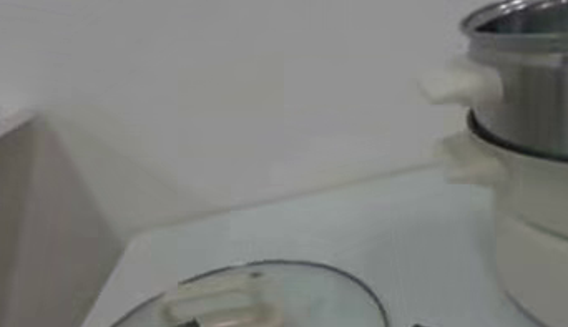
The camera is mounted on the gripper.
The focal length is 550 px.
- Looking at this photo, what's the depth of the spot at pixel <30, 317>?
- 84.7 cm
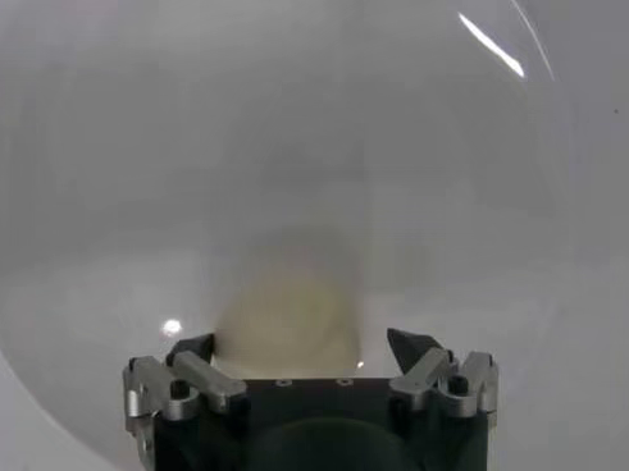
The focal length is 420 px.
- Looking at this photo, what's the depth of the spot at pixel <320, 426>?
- 13.4 cm
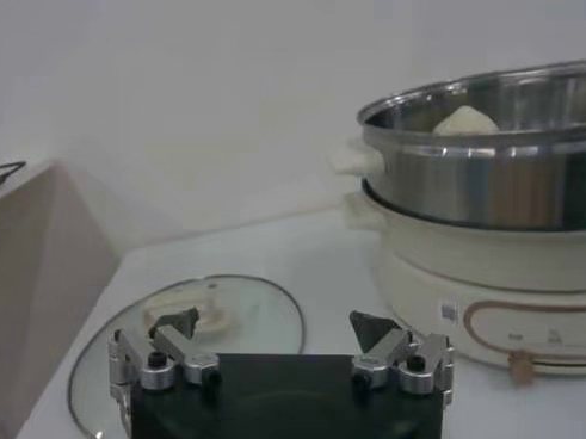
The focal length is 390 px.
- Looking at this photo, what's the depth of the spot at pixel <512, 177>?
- 27.7 cm
